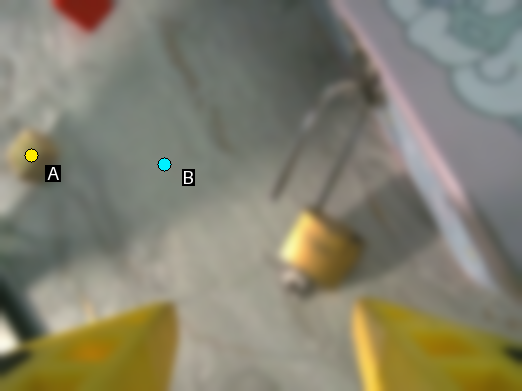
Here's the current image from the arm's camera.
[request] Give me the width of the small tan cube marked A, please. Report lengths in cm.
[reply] 3.6
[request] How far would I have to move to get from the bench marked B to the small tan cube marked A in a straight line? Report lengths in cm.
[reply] 11.4
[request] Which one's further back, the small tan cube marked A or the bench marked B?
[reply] small tan cube
